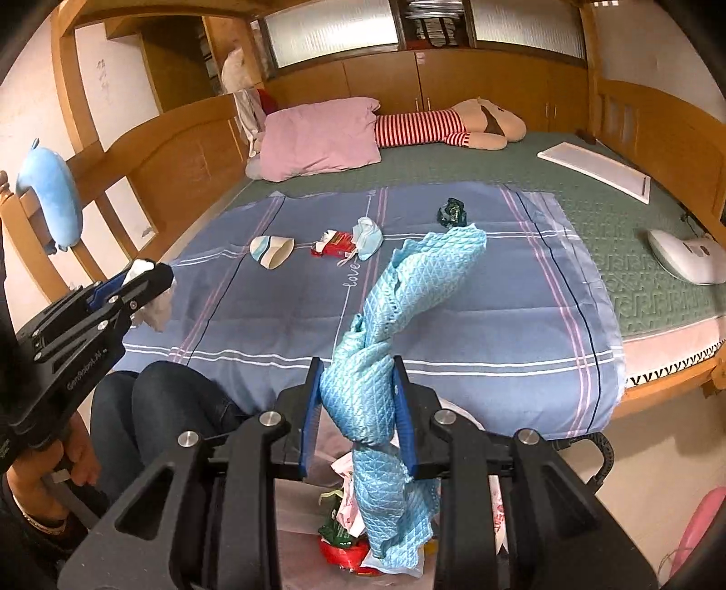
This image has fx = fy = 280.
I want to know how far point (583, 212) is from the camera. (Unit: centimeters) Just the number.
54.3
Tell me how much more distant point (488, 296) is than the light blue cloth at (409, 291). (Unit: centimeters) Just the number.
30.2
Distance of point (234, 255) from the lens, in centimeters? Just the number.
67.1
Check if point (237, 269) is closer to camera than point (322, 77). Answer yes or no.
yes
